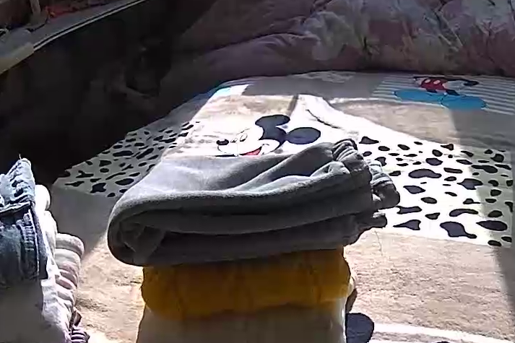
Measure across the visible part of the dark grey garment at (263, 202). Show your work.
Physical size ≈ 24.3 cm
Edge pixels: (109, 218), (395, 189)
Size in pixels = sqrt((395 - 109)^2 + (218 - 189)^2) = 287 px
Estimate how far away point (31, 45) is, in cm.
103.7
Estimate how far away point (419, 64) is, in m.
1.225
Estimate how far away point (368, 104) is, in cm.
105.4
